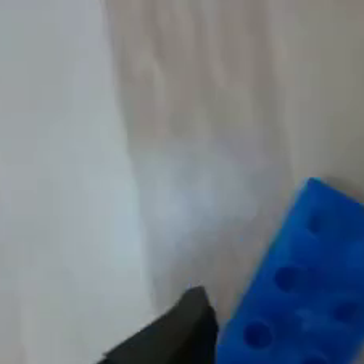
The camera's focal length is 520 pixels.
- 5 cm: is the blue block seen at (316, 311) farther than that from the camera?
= yes
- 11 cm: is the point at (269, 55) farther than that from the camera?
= yes
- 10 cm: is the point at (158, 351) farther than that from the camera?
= no
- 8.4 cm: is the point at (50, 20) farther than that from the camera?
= yes
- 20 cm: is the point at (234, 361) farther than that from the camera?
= no
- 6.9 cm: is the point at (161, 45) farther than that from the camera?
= yes
